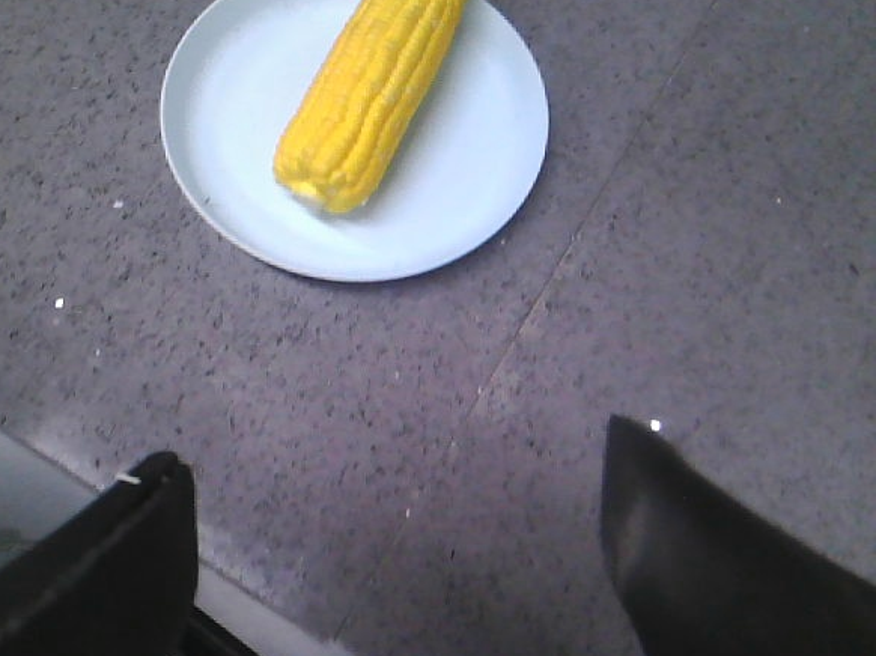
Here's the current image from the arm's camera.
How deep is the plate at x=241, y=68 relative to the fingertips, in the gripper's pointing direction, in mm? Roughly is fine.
That'd be 297 mm.
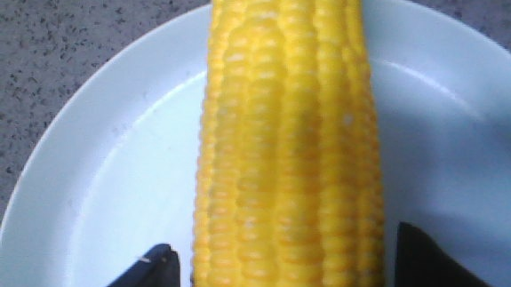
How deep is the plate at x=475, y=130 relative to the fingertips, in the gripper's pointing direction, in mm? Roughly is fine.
That'd be 36 mm.
